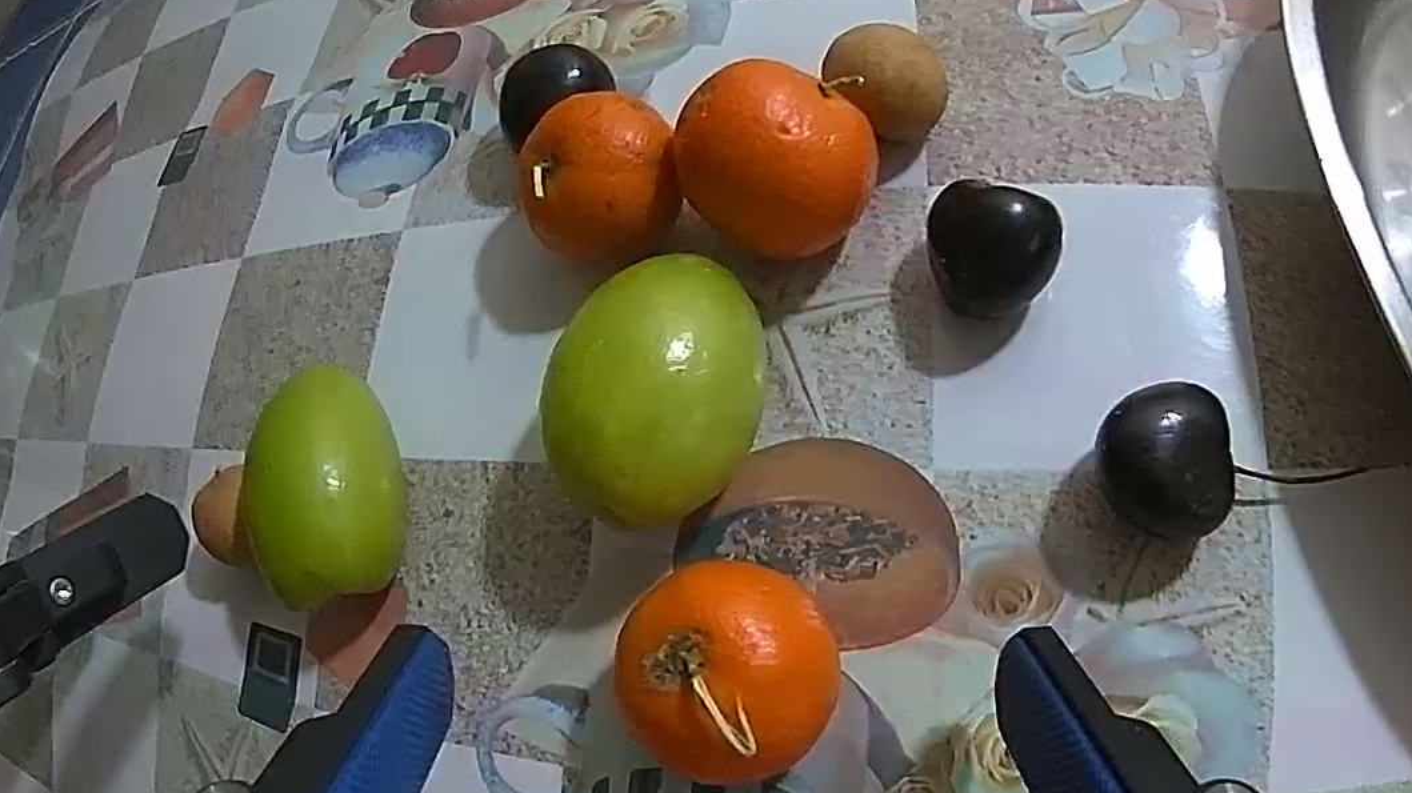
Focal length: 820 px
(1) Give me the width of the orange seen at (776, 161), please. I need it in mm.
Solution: 38 mm
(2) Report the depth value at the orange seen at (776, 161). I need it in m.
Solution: 0.138 m or so.
